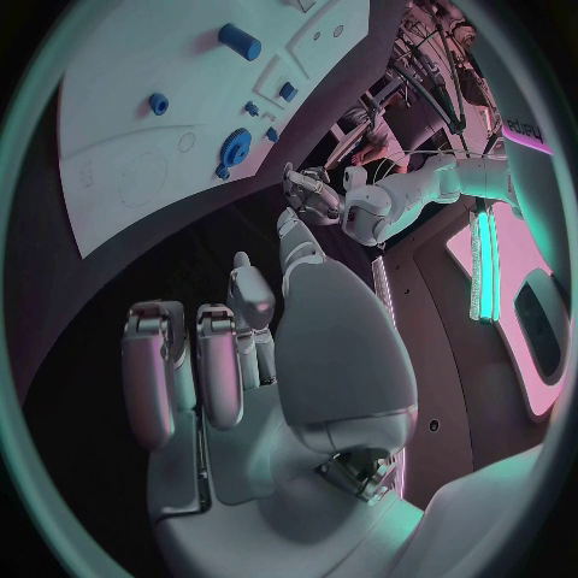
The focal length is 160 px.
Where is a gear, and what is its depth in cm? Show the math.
Position in the image: (237, 147)
Edges: (216, 174), (248, 131)
Size in pixels = √((248 - 216)² + (174 - 131)²) = 54 px
Real size ≈ 7.8 cm
Distance from the camera = focal length × real size / size in pixels = 160 × 7.8 / 54 = 23.1 cm
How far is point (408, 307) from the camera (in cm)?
150.6
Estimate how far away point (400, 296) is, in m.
1.68
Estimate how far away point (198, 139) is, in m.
0.15
